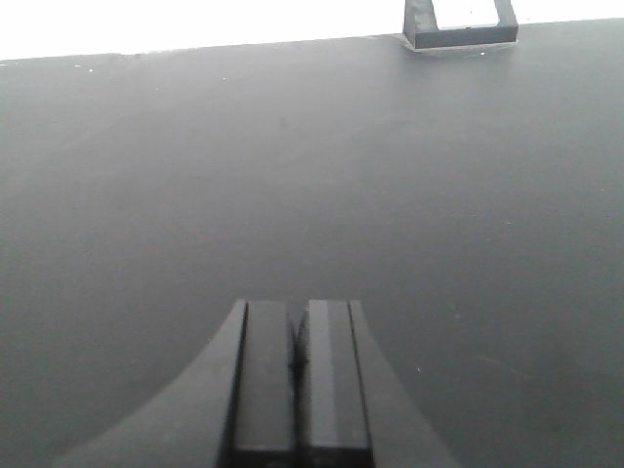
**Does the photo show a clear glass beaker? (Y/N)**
N

